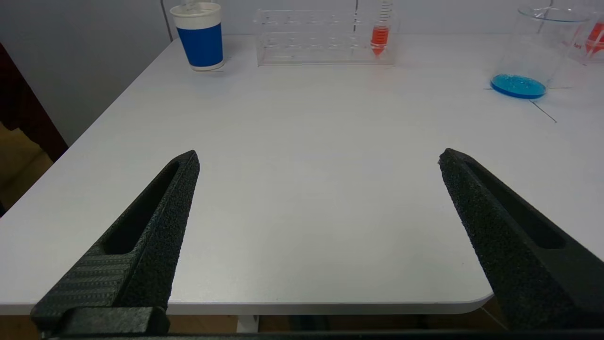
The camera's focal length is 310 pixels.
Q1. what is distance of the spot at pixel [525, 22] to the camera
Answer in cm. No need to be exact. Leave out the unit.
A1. 38

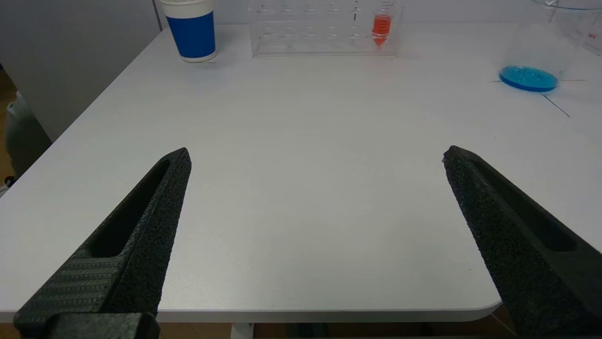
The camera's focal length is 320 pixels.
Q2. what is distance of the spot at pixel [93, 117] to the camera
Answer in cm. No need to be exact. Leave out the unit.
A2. 40

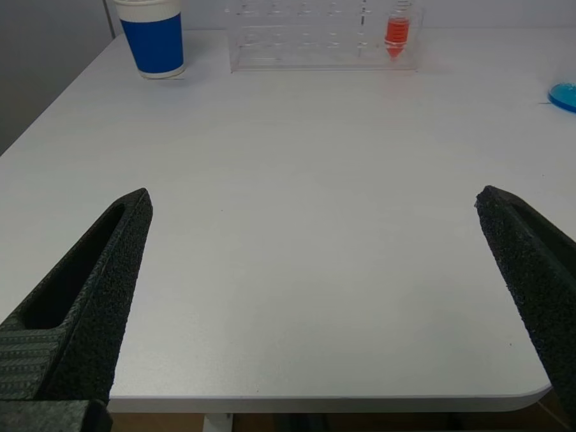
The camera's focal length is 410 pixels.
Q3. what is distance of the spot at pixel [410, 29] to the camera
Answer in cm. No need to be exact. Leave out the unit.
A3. 51

